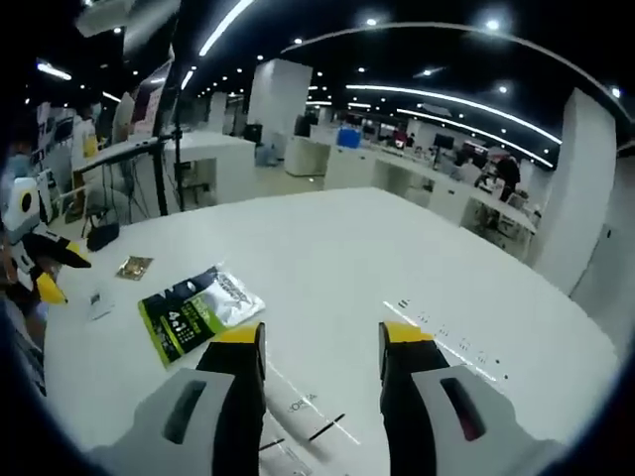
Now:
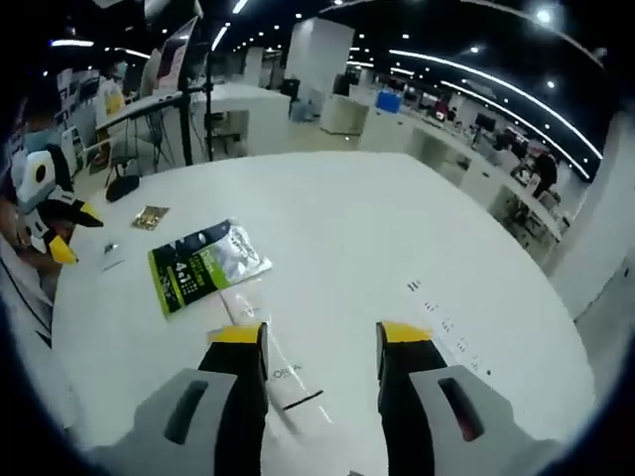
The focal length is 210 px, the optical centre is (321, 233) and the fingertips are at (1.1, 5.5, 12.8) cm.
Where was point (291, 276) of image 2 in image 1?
[285, 314]
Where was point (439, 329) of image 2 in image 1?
[437, 335]
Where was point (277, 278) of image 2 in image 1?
[272, 317]
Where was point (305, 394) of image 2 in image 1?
[323, 421]
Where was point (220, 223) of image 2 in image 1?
[207, 270]
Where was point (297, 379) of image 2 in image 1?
[314, 408]
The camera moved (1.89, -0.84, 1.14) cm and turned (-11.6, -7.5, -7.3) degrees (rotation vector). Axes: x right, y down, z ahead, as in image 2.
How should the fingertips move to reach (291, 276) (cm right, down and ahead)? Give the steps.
In image 1: (285, 314)
Lens distortion: too large to triangulate
Estimated depth ≈ 27.4 cm
Right of the camera = (x − centre x) × depth ÷ focal length = (291 − 321) × 27.4 ÷ 210 = -3.9 cm
Down from the camera = (y − centre y) × depth ÷ focal length = (276 − 233) × 27.4 ÷ 210 = 5.6 cm
Offset = (right, down, depth) − fingertips = (-3.9, 5.6, 27.4) − (1.1, 5.5, 12.8) = (-5.0, 0.1, 14.6) cm
Would the fingertips close on that exact spot? no
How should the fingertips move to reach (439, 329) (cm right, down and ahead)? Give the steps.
In image 1: (437, 335)
Lens distortion: too large to triangulate
Estimated depth ≈ 24.2 cm
Right of the camera ≈ 16.8 cm
Down from the camera ≈ 13.7 cm
Offset = (right, down, depth) − fingertips = (16.8, 13.7, 24.2) − (1.1, 5.5, 12.8) = (15.7, 8.2, 11.4) cm
Would the fingertips close on that exact spot? no
